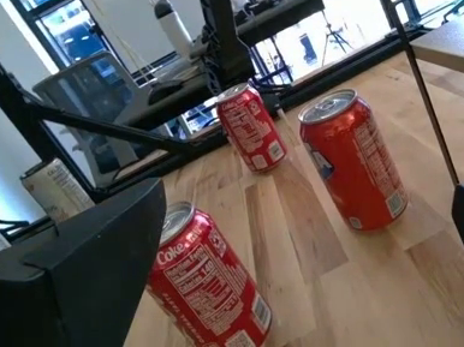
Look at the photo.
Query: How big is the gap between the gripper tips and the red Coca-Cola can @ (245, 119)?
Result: Approx. 435 mm
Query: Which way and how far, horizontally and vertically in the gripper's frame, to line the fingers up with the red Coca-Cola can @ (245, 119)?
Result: Left by 61 mm, down by 117 mm
